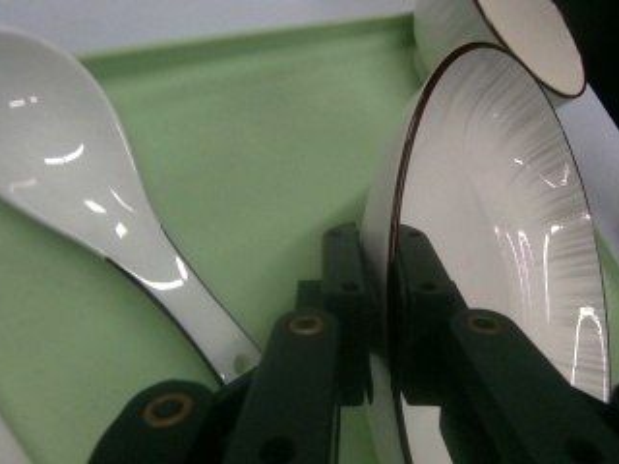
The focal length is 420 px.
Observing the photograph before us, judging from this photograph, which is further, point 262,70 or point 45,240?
point 262,70

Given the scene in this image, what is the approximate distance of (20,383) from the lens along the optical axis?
10.9 centimetres

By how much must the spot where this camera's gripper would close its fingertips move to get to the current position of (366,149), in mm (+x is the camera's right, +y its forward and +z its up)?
(13, 99, 48)

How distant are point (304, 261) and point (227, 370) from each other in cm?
5.4

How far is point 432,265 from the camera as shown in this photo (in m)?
0.084

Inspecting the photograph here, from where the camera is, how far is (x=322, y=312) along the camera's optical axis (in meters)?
0.075

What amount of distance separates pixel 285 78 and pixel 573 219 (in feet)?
0.506

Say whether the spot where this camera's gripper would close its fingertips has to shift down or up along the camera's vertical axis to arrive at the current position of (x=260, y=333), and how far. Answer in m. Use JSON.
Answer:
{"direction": "down", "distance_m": 0.029}

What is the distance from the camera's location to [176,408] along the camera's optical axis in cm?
5.8

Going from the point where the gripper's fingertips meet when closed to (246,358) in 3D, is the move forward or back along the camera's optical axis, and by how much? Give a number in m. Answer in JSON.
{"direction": "forward", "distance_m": 0.024}

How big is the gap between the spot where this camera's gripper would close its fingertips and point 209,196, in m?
0.071

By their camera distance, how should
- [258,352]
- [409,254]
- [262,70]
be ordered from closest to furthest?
[409,254]
[258,352]
[262,70]

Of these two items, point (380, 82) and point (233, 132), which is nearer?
point (233, 132)

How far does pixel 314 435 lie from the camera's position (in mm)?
49

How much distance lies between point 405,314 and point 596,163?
1.379ft

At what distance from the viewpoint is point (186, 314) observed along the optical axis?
128 millimetres

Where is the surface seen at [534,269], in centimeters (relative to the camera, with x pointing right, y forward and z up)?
(10.9, 19.6, -1.8)

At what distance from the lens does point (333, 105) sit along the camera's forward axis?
209mm

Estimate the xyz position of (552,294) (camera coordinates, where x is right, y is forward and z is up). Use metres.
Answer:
(0.118, 0.196, -0.030)

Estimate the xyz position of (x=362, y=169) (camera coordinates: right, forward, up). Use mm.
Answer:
(26, 204, 31)

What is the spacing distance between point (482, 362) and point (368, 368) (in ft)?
0.081

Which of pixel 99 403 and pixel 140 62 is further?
pixel 140 62

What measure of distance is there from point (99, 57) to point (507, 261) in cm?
18.6

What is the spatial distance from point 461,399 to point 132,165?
0.114 metres

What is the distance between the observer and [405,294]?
7.6 centimetres

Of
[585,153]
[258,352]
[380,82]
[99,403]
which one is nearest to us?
[99,403]

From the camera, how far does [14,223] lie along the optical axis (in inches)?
4.72
